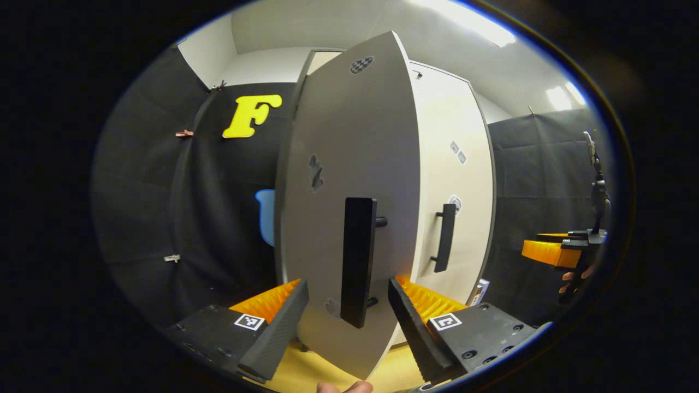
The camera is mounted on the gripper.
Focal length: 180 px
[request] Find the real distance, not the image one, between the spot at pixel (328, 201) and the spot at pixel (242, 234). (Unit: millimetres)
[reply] 734
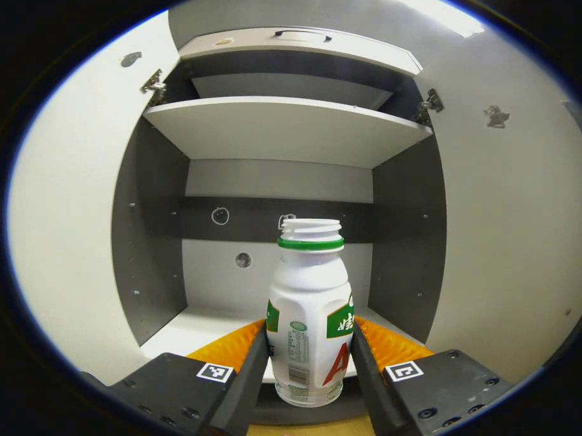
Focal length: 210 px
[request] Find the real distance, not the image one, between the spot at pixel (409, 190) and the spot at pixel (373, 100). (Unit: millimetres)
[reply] 287
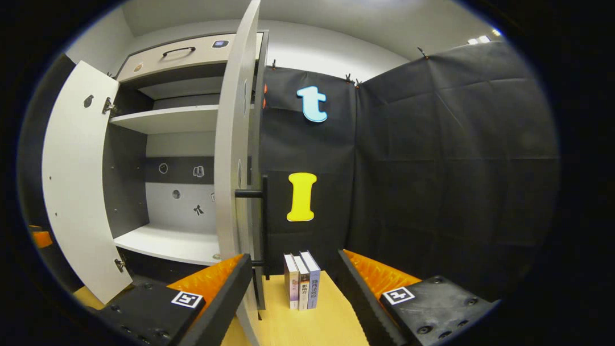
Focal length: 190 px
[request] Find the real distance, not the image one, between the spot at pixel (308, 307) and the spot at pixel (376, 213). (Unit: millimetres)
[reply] 667
